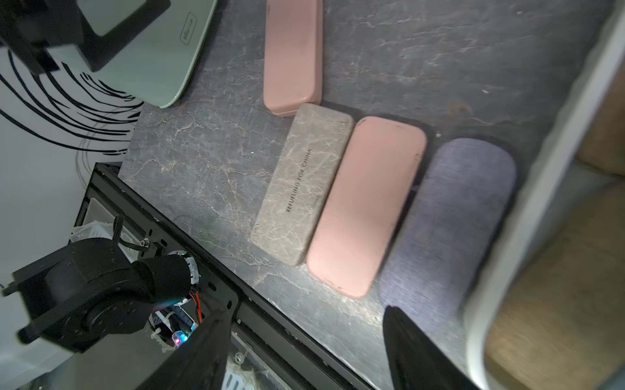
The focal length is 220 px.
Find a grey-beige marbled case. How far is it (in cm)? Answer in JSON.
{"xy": [304, 182], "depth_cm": 23.1}
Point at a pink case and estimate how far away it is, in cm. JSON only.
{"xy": [367, 205], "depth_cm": 20.8}
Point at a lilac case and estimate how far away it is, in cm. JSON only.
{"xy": [446, 219], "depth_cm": 17.4}
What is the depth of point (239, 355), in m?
0.273
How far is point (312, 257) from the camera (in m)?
0.223
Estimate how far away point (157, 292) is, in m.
0.251
